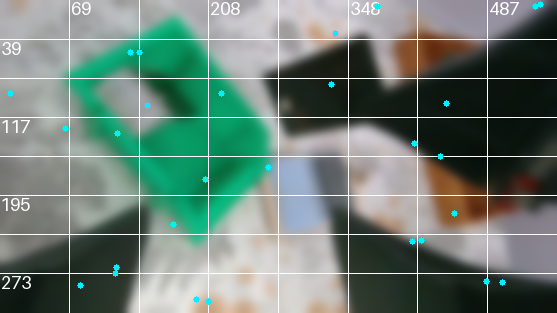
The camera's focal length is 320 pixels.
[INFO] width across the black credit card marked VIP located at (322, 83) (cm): 5.0
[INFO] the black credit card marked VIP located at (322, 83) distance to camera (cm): 20.3
